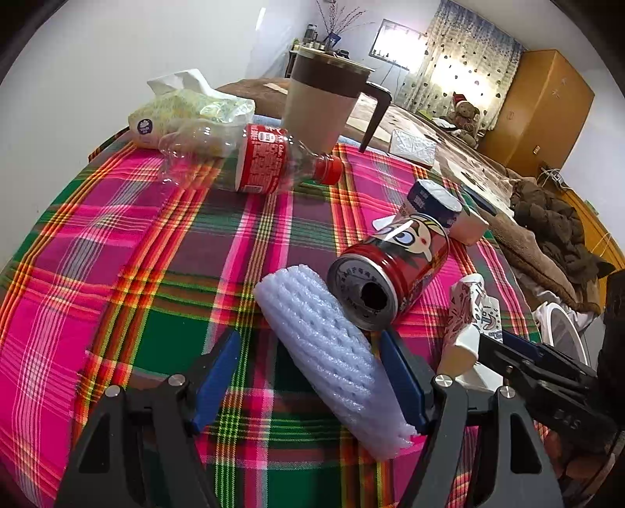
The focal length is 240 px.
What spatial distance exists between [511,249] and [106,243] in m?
0.774

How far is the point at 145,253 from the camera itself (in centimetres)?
13.1

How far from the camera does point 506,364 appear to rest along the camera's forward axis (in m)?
0.101

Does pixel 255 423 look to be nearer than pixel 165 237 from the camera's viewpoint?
Yes

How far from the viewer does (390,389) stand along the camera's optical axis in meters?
0.097

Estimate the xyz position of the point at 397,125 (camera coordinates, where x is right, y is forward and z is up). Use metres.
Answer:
(0.381, 0.850, 0.625)

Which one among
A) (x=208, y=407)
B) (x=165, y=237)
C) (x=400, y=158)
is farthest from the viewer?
(x=400, y=158)

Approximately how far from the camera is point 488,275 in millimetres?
222

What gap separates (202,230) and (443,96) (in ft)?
8.800

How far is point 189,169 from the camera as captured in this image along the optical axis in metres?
0.181

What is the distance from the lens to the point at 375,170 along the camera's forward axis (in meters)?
0.288

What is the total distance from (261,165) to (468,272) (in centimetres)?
22.4

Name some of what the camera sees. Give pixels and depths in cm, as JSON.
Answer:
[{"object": "tan lidded mug", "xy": [324, 106], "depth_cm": 21.1}, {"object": "desk", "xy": [137, 274], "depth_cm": 12.1}]

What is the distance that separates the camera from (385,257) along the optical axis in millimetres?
115

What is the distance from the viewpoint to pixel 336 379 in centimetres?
9.9

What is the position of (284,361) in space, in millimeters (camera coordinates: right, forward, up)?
(-13, 118, -47)

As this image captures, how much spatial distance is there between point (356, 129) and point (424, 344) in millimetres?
642
